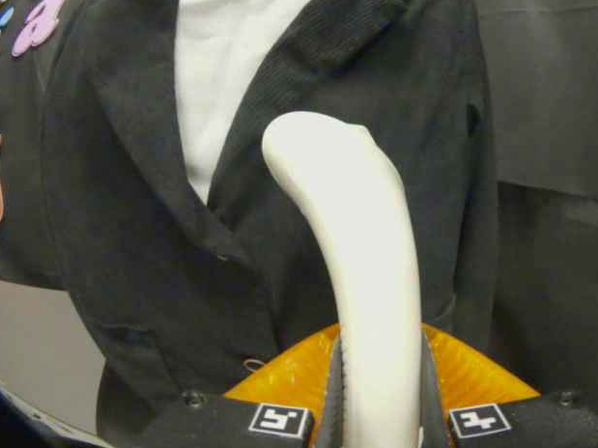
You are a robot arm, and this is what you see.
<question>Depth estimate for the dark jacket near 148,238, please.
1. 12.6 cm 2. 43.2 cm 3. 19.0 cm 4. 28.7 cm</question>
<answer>3</answer>
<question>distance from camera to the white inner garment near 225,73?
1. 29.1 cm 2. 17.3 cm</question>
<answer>2</answer>
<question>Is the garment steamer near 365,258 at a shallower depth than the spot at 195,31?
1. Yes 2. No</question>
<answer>1</answer>
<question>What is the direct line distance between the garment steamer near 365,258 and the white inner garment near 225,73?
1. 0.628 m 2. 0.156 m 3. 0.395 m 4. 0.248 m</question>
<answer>2</answer>
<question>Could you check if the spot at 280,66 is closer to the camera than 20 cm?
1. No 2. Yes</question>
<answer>2</answer>
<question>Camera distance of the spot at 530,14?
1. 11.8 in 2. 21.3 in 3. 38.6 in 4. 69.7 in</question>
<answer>1</answer>
